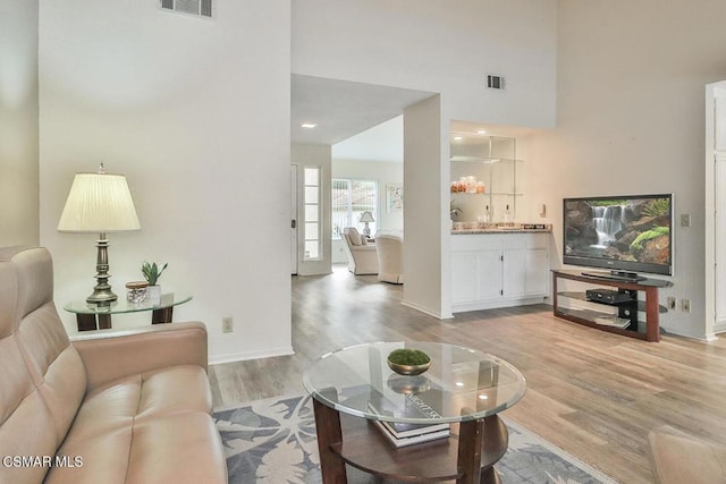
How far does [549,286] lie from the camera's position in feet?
17.5

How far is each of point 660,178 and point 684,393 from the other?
7.55ft

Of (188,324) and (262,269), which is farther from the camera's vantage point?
(262,269)

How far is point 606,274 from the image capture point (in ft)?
14.2

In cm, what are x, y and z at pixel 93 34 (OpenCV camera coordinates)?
(-183, -141, 284)

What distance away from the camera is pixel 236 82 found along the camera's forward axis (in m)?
3.20

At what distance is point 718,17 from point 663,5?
56 centimetres

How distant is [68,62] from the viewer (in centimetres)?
279

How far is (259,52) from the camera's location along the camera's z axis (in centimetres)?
325

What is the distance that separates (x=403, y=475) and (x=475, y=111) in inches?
165

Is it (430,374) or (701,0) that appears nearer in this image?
(430,374)

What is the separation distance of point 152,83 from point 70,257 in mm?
1338

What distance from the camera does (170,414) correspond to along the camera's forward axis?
4.78ft

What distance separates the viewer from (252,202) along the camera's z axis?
327 cm

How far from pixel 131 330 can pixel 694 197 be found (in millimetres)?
4530

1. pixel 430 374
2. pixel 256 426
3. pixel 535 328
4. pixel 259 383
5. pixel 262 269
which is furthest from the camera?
pixel 535 328

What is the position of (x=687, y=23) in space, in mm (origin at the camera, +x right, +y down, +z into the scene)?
(2969, -2000, 3824)

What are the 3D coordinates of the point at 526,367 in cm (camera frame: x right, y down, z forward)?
(120, 92, 307)

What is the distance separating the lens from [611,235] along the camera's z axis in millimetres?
4320

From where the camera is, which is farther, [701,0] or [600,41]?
[600,41]

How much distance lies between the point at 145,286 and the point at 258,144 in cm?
134

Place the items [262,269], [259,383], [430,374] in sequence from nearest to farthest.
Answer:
1. [430,374]
2. [259,383]
3. [262,269]

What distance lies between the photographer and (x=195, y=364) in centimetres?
202
